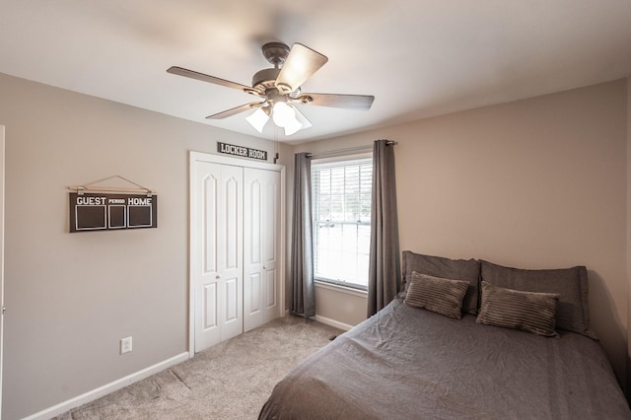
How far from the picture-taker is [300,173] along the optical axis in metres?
3.82

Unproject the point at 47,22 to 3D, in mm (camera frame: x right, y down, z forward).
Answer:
(-1326, -930, 1391)

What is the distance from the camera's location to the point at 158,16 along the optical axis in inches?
53.4

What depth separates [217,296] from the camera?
319cm

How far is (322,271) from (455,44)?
2938 mm

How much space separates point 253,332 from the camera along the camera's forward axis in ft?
11.3

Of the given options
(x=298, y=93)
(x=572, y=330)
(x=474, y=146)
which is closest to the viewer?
(x=298, y=93)

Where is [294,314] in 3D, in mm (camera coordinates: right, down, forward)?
(-300, 1473, 3977)

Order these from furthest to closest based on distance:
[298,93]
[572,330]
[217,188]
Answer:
[217,188], [572,330], [298,93]

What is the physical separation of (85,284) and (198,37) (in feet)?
6.83

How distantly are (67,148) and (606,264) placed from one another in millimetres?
4168

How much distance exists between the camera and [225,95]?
2283 millimetres

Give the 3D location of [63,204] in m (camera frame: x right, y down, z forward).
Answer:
(-1.93, -0.04, 2.15)

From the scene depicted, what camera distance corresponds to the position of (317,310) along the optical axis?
3.81 m

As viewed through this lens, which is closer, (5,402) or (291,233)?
(5,402)

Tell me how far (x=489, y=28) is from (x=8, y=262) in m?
3.31

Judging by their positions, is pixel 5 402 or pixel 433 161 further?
pixel 433 161

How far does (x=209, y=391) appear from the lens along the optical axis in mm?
2354

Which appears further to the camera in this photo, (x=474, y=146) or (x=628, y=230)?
(x=474, y=146)

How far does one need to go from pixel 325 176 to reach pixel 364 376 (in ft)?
8.75

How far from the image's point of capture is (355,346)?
1.77 meters

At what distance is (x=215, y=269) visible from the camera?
10.4 ft

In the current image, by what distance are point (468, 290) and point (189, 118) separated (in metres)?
3.09
